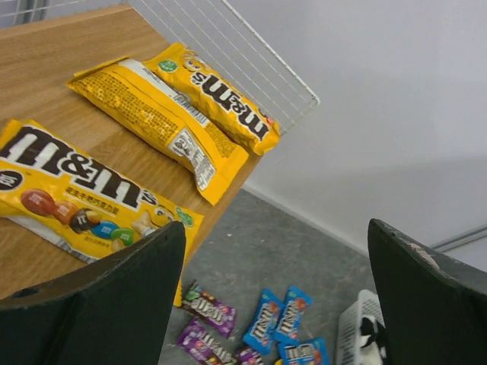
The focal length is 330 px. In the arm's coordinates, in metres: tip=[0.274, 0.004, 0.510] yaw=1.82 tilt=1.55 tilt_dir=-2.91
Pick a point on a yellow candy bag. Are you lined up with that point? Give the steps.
Yellow candy bag: pixel (39, 182)
Going straight down, the gripper lands at: (182, 287)
Error right in the picture ≈ -0.093 m
Error up in the picture ≈ 0.025 m
Picture right, in the arm's axes = (cos(yaw), sin(yaw)) = (cos(1.82), sin(1.82)) = (-0.247, 0.969)
Picture up, in the arm's axes = (-sin(yaw), cos(yaw)) = (-0.969, -0.247)
Move = error right × picture right + error up × picture up = -0.093 × (-0.247, 0.969) + 0.025 × (-0.969, -0.247) = (-0.001, -0.096) m
Target = tip + move = (0.274, 0.004) + (-0.001, -0.096) = (0.273, -0.092) m
Length of the move = √((-0.001)² + (-0.096)²) = 0.096 m
Lined up (within 0.02 m)? 0.096 ≥ 0.02, so no
